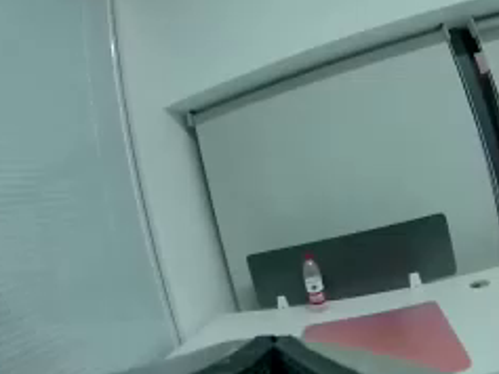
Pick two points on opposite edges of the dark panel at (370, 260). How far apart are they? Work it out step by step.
Real size ≈ 82.8 cm
Edge pixels: (253, 287), (451, 243)
Size in pixels = √((451 − 253)² + (287 − 243)²) = 203 px
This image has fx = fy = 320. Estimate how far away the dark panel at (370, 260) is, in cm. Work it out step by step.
Distance from the camera = focal length × real size ÷ size in pixels = 320 × 82.8 ÷ 203 = 130.5 cm
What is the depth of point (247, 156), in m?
1.56
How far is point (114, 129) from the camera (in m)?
1.22
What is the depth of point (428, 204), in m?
1.28
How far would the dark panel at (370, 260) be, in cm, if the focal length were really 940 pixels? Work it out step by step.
Distance from the camera = focal length × real size ÷ size in pixels = 940 × 82.8 ÷ 203 = 383.4 cm
